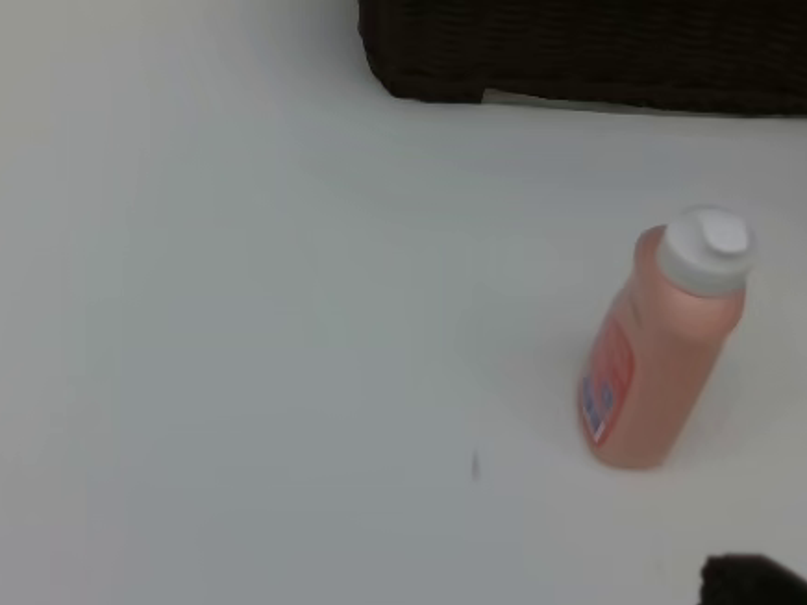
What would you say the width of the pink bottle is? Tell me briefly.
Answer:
The breadth of the pink bottle is about 39 mm.
